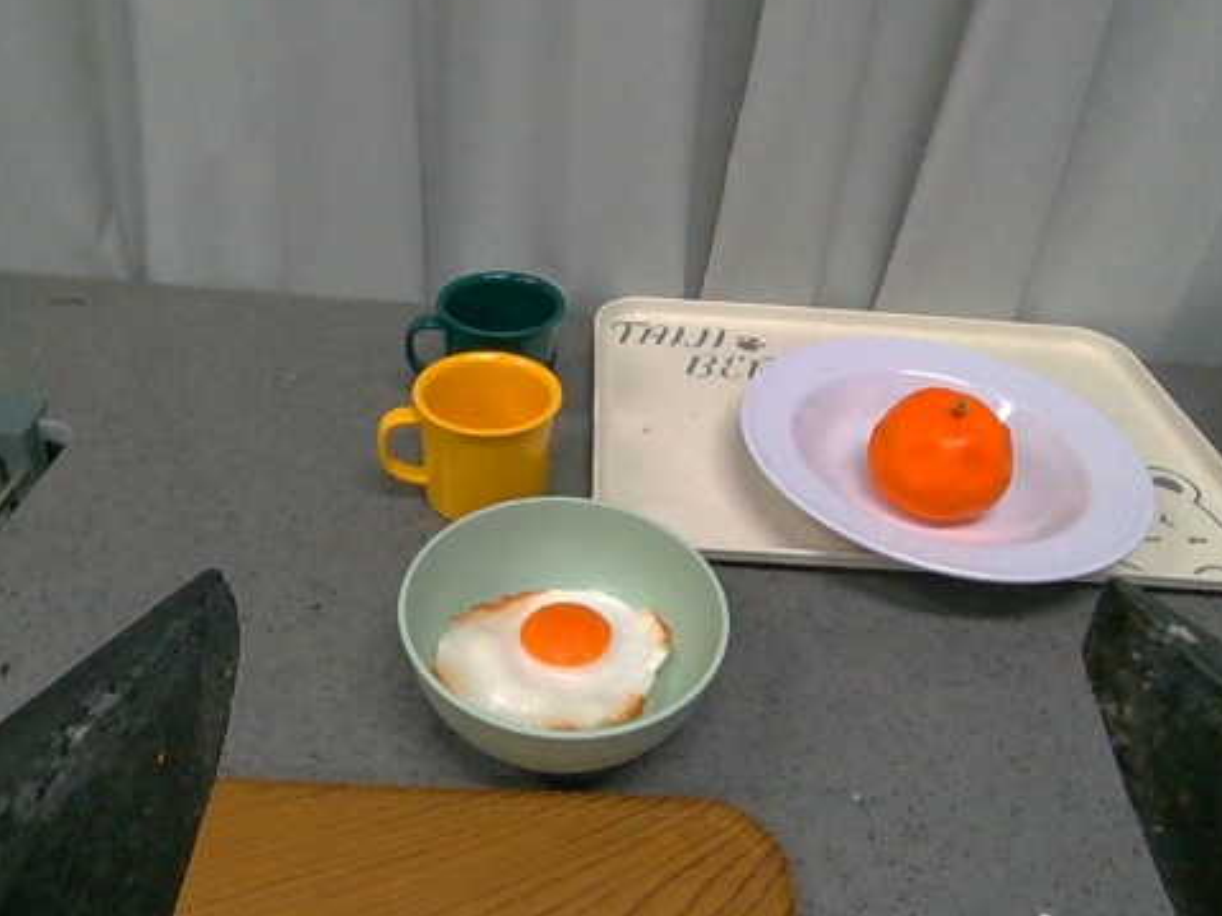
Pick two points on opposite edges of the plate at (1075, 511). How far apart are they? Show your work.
Real size ≈ 22.4 cm
Edge pixels: (749, 393), (1146, 525)
Apparent size = √((1146 - 749)² + (525 - 393)²) = 418 px
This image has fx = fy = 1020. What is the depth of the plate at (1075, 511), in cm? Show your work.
Distance from the camera = focal length × real size / apparent size = 1020 × 22.4 / 418 = 54.7 cm
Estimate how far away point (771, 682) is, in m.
0.46
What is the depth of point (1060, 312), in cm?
72.6
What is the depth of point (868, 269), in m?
0.72
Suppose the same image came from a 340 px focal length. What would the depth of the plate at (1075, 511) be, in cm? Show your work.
Distance from the camera = focal length × real size / apparent size = 340 × 22.4 / 418 = 18.2 cm
